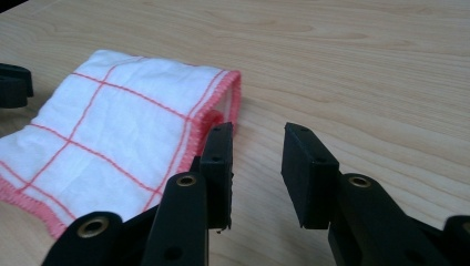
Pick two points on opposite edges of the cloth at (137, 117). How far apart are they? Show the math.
Real span ≈ 13.0 cm
Opposite edges: (33, 213), (194, 65)
Span in pixels = √((194 − 33)² + (213 − 65)²) = 219 px
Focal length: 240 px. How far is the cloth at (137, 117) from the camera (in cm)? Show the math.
Distance = focal length × real span ÷ span in pixels = 240 × 13.0 ÷ 219 = 14.2 cm
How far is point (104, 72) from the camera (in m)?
0.175
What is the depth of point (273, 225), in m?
0.126
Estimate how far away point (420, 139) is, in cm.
14.5
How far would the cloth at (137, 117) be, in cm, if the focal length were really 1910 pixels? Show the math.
Distance = focal length × real span ÷ span in pixels = 1910 × 13.0 ÷ 219 = 113.4 cm
